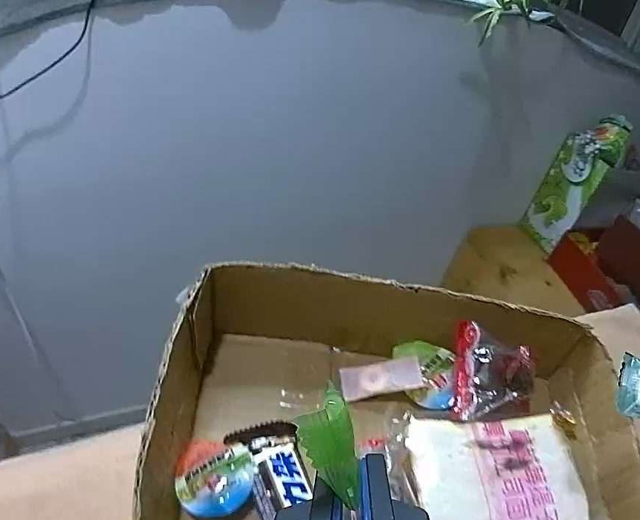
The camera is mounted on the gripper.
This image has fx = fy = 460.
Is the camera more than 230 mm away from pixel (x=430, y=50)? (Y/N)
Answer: Y.
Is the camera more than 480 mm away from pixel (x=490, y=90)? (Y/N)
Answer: Y.
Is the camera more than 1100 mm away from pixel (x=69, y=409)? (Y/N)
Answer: N.
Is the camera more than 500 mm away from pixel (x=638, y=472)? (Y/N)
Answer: N.
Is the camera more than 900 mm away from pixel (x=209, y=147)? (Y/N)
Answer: N.
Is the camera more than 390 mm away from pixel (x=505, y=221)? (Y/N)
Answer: Y.
